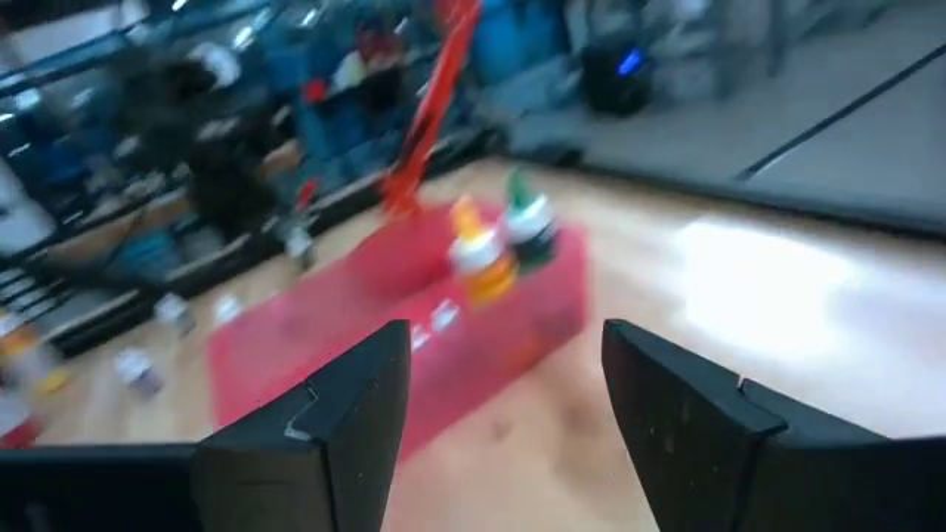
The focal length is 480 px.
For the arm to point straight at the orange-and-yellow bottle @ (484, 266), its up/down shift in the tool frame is 5 centimeters down.
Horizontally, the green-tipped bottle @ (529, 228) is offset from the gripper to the right.
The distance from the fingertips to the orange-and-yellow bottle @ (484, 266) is 18 centimeters.
